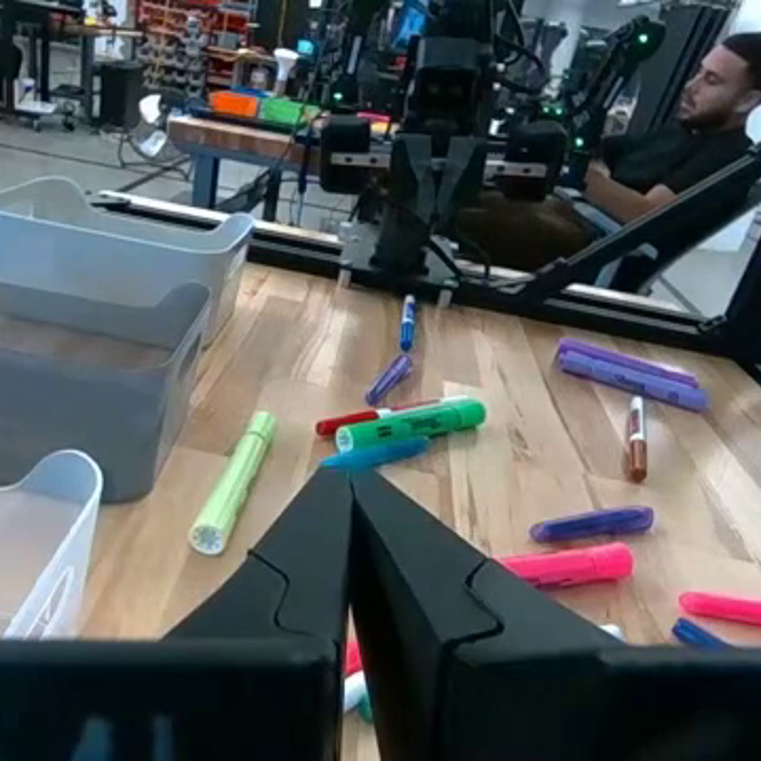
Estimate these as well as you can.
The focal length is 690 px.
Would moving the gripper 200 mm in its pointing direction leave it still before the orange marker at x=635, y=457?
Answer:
Yep.
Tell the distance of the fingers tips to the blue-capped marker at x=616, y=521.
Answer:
33.7 cm away.
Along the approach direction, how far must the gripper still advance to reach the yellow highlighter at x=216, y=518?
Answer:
18.9 cm.
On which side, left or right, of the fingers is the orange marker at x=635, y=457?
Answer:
Pretty sure it's right.
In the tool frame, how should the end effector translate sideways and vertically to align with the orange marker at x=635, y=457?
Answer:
In the end effector's frame, pointing the fingers straight at the orange marker at x=635, y=457 calls for a shift of 22.1 cm to the right and 14.8 cm down.
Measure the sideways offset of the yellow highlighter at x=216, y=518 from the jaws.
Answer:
For the yellow highlighter at x=216, y=518: 4.8 cm to the left.
